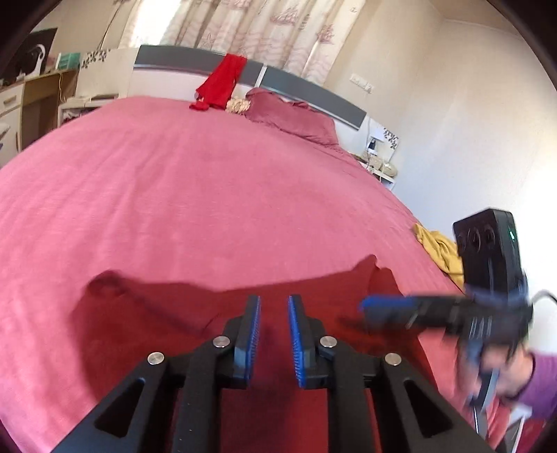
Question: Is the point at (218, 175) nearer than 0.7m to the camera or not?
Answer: Yes

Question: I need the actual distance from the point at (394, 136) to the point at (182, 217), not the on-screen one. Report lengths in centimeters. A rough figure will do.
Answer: ~201cm

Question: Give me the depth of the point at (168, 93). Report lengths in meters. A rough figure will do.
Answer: ~1.02m

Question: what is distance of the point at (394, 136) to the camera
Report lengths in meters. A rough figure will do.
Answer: ~1.60m

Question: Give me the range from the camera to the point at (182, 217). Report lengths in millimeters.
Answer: ~288mm

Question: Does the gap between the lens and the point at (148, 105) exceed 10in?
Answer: Yes

